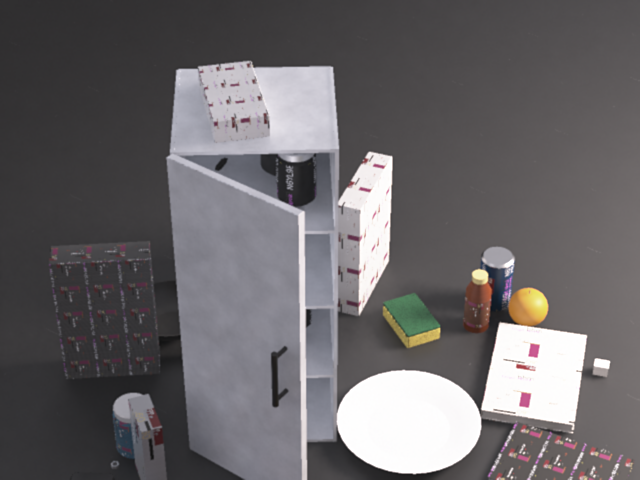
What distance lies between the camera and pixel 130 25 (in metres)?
3.888

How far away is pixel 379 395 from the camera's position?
2.784 m

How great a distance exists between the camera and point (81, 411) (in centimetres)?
276.5

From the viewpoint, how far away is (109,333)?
277.0 cm

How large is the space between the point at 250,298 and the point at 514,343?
2.406ft

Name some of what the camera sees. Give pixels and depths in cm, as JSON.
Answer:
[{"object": "box", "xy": [363, 232], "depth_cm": 286.5}, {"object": "plate", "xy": [409, 422], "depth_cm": 273.6}]

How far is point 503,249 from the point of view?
2949mm

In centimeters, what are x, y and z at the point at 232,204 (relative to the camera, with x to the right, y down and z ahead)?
(-13.3, -5.4, 224.8)

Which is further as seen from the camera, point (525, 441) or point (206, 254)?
point (525, 441)

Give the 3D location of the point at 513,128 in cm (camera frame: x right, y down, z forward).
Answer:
(45.9, -26.4, 350.6)

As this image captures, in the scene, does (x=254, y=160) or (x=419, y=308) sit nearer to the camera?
(x=254, y=160)

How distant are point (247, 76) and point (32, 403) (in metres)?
0.810

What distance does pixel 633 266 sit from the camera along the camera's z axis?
122.02 inches

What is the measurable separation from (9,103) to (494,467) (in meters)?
1.612

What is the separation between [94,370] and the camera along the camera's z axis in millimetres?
2825

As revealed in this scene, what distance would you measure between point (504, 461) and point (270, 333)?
1.831 feet

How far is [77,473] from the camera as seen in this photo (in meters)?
2.631
